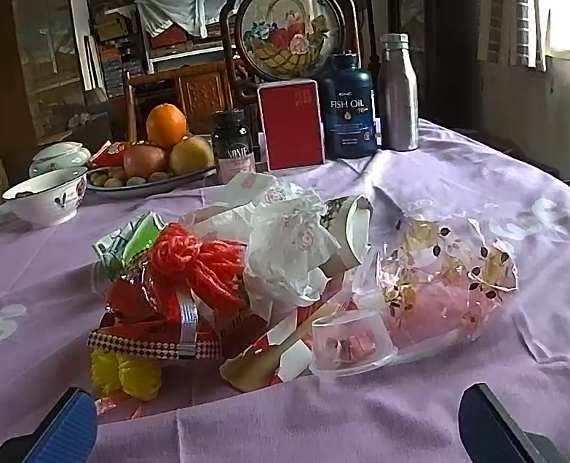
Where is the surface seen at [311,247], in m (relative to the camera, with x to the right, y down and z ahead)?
(0.017, 0.010, 0.278)

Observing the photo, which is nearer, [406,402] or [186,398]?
[406,402]

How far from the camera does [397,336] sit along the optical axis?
29.8 centimetres

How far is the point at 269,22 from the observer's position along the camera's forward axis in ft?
2.58

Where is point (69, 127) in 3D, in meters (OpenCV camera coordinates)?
(-1.506, -0.751, 2.841)

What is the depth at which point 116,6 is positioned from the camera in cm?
459.9

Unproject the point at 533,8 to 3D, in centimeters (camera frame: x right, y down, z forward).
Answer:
(80.8, -74.6, 117.2)

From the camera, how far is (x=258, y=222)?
33.0 centimetres

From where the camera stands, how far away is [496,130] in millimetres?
1804

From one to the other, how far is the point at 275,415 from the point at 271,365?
2.11 inches

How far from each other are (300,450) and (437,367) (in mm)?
107

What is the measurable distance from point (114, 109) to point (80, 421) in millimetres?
4000

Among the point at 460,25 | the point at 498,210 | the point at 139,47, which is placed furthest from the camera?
the point at 139,47

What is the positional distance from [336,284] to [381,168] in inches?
15.54

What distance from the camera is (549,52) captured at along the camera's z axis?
129.5 centimetres

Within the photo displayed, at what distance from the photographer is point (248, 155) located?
682mm

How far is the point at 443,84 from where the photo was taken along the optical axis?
1.87m

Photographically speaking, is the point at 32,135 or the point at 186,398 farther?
the point at 32,135

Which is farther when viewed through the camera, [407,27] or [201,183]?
[407,27]

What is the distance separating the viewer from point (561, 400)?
210 mm

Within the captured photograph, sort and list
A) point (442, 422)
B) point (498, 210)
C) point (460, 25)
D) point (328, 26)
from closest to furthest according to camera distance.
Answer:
point (442, 422)
point (498, 210)
point (328, 26)
point (460, 25)

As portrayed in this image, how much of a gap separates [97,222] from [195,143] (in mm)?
217
